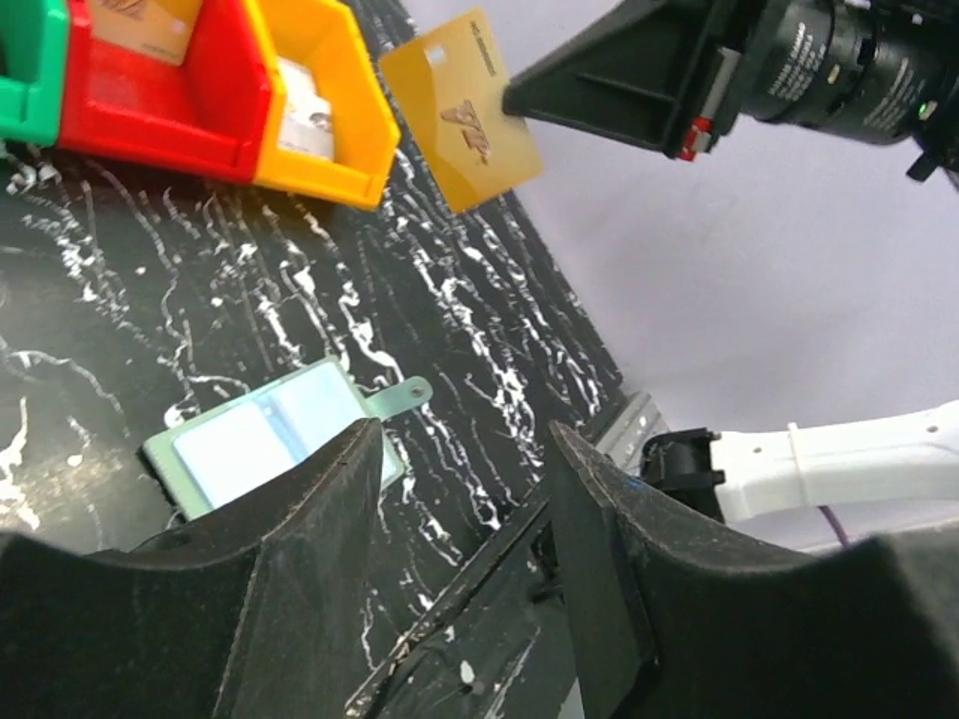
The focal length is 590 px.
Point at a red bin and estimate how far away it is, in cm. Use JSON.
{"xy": [215, 104], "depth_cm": 42.4}
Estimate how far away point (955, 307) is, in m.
0.612
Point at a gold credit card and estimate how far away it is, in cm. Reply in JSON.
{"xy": [447, 78], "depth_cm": 27.6}
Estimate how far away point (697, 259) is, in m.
0.729
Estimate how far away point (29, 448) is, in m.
0.280
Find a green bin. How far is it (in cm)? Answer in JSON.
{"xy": [35, 26], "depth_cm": 30.7}
